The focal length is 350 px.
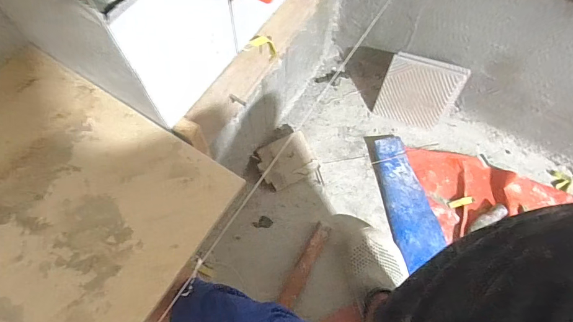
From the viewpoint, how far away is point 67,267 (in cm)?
31.7

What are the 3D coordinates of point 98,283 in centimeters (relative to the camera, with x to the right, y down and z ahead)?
(-16.9, 11.1, 31.4)

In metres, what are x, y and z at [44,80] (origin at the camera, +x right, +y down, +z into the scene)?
(-0.264, -0.089, 0.381)

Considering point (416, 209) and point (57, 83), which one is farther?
point (416, 209)

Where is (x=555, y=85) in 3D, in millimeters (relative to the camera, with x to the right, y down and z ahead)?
(483, -137, 627)

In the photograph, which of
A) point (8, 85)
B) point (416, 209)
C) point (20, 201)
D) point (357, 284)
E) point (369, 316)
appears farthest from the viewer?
point (416, 209)

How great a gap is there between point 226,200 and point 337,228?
40.7 centimetres

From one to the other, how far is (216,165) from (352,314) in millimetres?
430

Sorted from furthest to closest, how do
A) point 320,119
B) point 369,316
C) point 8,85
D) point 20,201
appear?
1. point 320,119
2. point 369,316
3. point 8,85
4. point 20,201

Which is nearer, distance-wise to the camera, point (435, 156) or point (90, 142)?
point (90, 142)

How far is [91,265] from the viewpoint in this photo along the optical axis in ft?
1.045

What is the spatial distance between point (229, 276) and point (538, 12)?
68.8 centimetres

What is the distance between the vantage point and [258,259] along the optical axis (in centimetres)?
68.9

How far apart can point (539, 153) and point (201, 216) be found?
773mm

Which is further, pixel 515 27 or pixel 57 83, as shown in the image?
pixel 515 27

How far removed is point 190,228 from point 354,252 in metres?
0.401

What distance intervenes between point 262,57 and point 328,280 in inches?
17.25

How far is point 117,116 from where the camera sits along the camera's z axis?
1.220 feet

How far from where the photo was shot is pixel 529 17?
21.94 inches

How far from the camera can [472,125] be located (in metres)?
0.794

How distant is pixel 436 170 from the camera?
2.497 feet

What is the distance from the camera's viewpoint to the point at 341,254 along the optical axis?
2.256 feet

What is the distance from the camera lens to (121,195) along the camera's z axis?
342 mm
